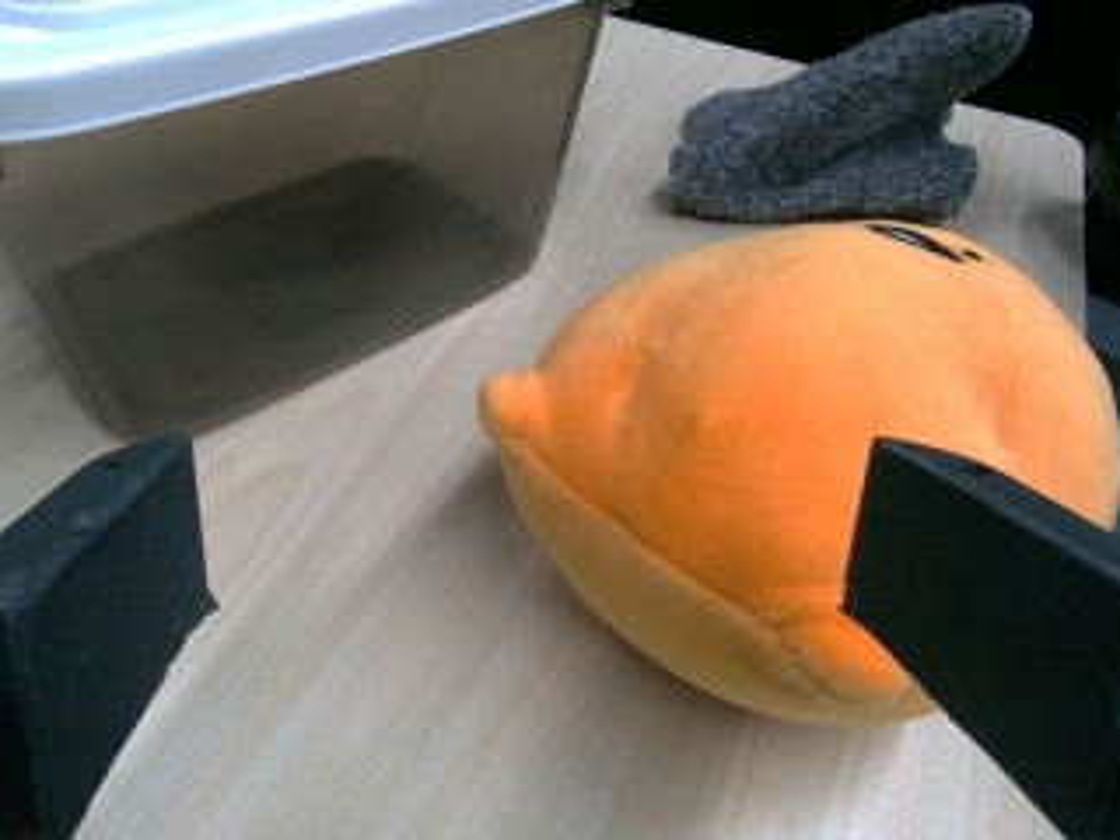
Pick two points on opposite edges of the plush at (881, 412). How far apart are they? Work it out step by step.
Physical size ≈ 12.4 cm
Opposite edges: (609, 622), (1039, 292)
Size in pixels = sqrt((1039 - 609)^2 + (622 - 292)^2) = 542 px
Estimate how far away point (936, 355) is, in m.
0.15
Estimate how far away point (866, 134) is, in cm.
35.6
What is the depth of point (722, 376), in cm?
15.5
